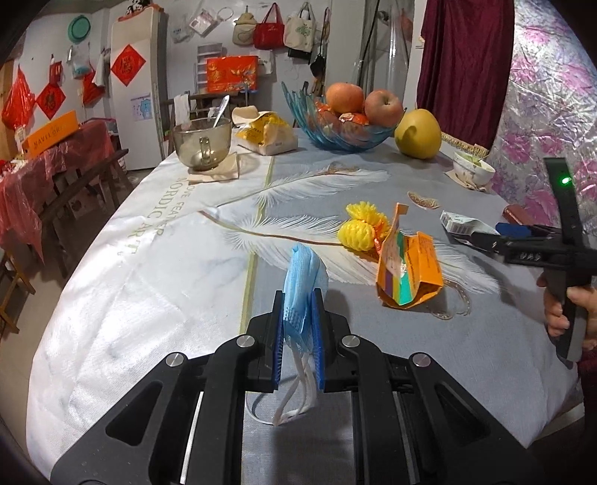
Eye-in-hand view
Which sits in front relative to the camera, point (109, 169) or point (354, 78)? point (109, 169)
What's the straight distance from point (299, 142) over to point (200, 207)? approx. 12.6 inches
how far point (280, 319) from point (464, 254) approx. 9.9 inches
